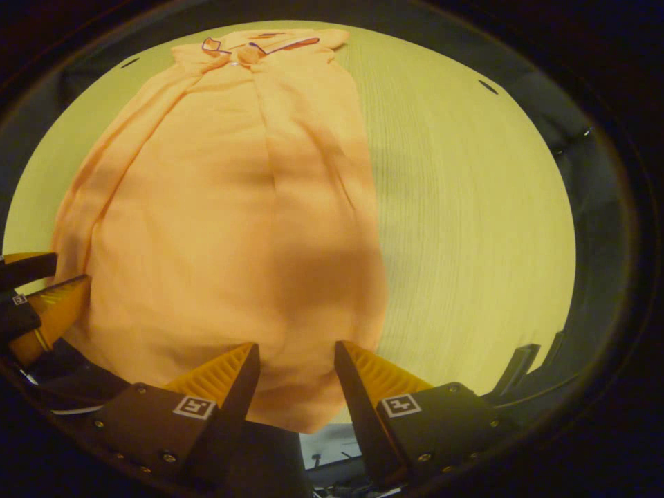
What distance separates the point at (357,357) from the camera?
(a) 111 millimeters (b) 51 millimeters
Answer: a
What's the distance to the shirt near (227,207) from the camera position?
(a) 280 millimeters (b) 83 millimeters (c) 124 millimeters (d) 187 millimeters
Answer: c
How far does the point at (330,207) sit from the point at (357,357)?
(a) 53 millimeters (b) 102 millimeters
Answer: b
Please report the distance between the lens and the point at (437,175).
(a) 153 millimeters (b) 269 millimeters
Answer: a
What's the range from the camera to the point at (330,207)?
(a) 133 millimeters (b) 246 millimeters
Answer: a
How far into the scene is the point at (279,245), counting from the camera?
(a) 128 millimeters (b) 68 millimeters
Answer: a
What's the range from the camera to the point at (333,203)?
(a) 71 millimeters (b) 253 millimeters (c) 134 millimeters
Answer: c
